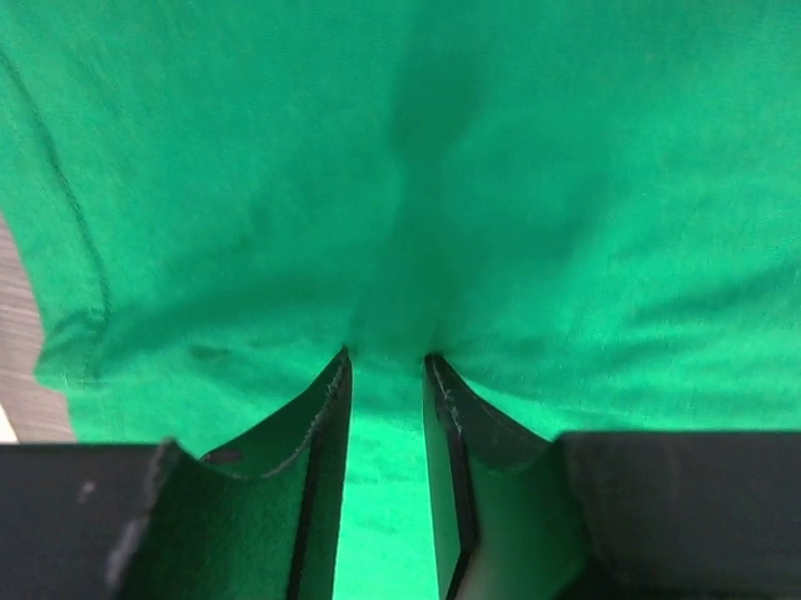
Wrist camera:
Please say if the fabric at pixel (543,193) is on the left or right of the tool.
Right.

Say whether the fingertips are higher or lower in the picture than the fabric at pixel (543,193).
Lower.

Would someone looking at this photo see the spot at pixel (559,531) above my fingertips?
No.

